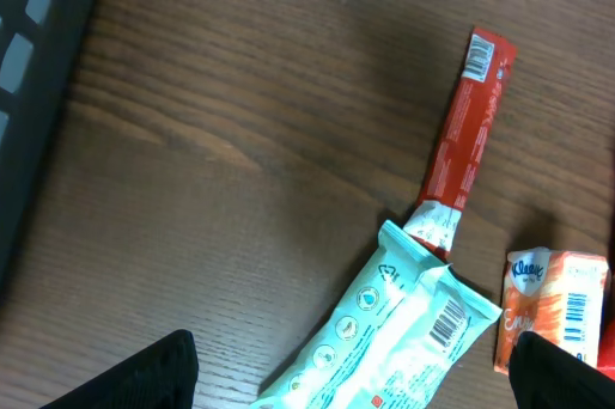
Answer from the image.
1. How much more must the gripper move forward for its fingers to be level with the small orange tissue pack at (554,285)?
0.09 m
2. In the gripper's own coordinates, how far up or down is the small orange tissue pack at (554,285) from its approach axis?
down 0.05 m
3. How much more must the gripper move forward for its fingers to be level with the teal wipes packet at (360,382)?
0.08 m
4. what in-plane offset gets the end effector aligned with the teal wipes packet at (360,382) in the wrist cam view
right 0.01 m; down 0.10 m
